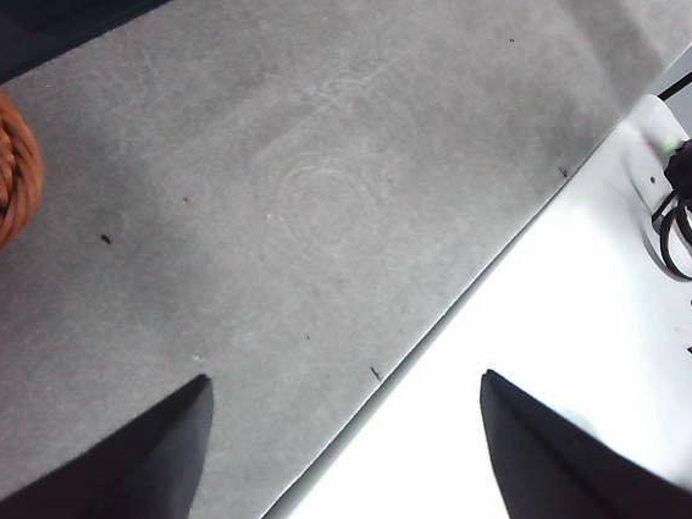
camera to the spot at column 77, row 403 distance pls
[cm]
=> About 24.9 centimetres from the camera.
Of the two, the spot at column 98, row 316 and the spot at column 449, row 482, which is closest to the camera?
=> The spot at column 98, row 316 is nearer.
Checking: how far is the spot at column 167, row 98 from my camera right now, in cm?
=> It's 29.3 centimetres away.
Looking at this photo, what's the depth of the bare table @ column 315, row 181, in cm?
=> Maybe 32.3 centimetres.
